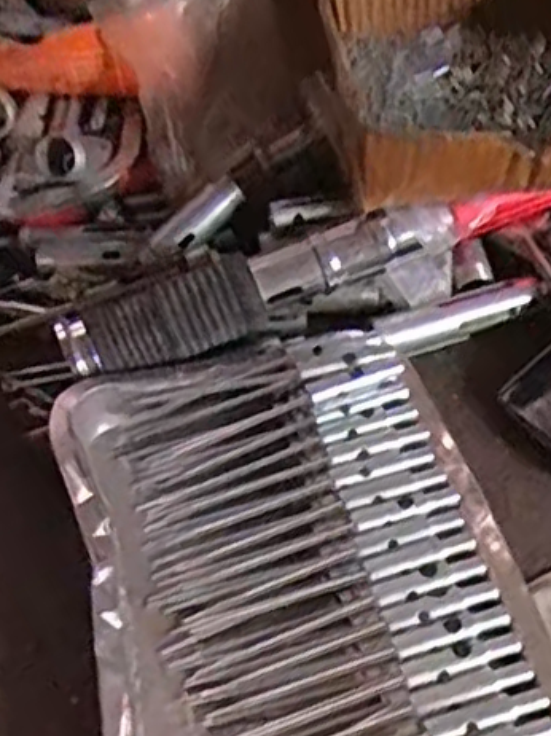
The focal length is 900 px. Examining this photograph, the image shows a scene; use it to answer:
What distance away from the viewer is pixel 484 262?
1.725 ft

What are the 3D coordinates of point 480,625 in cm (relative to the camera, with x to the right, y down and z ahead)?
(8.6, 10.8, 36.9)

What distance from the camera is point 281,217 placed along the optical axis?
0.511m

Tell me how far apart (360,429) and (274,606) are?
9.5cm

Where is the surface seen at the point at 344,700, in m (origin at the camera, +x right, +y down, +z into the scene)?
(0.028, 0.136, 0.362)

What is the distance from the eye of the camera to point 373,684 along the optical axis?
1.194ft

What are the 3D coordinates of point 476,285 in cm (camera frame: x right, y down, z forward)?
(11.5, -4.7, 51.5)

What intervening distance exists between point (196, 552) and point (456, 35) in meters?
0.342

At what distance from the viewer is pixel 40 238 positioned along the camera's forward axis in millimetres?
574

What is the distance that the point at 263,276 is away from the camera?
48.8 centimetres

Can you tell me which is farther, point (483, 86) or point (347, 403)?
point (483, 86)

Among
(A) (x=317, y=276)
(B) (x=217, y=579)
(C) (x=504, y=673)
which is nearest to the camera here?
(C) (x=504, y=673)

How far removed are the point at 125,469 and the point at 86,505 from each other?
0.140 ft

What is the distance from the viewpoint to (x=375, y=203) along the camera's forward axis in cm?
48.6

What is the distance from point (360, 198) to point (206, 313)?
10.2 centimetres

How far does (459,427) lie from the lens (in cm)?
47.3

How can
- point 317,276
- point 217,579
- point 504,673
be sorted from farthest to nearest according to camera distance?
point 317,276, point 217,579, point 504,673

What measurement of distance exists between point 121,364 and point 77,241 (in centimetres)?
14.0

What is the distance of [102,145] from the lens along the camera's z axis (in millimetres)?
536

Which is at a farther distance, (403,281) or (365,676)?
(403,281)

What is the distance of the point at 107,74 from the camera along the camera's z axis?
55.4 centimetres

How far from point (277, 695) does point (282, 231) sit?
25.6 centimetres

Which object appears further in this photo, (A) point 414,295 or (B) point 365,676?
(A) point 414,295
